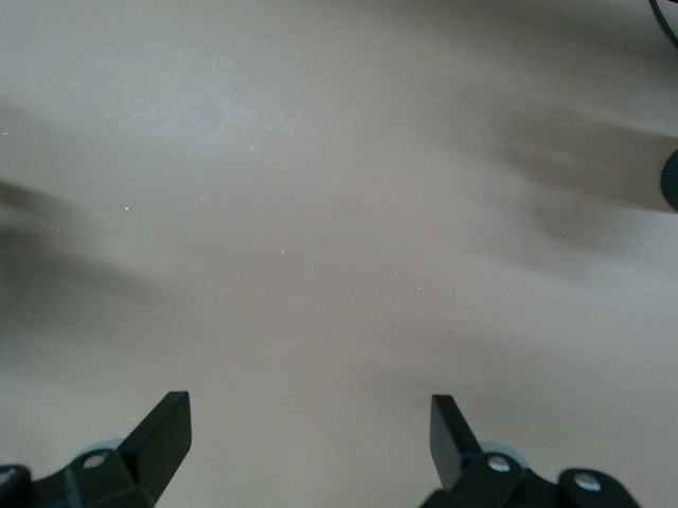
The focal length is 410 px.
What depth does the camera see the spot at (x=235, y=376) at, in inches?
23.1 inches
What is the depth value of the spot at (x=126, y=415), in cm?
59.8 centimeters
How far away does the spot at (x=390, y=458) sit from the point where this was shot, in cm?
59.5 centimeters
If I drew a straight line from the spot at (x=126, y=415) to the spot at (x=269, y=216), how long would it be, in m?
0.365 meters
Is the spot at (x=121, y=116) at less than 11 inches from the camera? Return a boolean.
false
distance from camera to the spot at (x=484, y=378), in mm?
576 millimeters
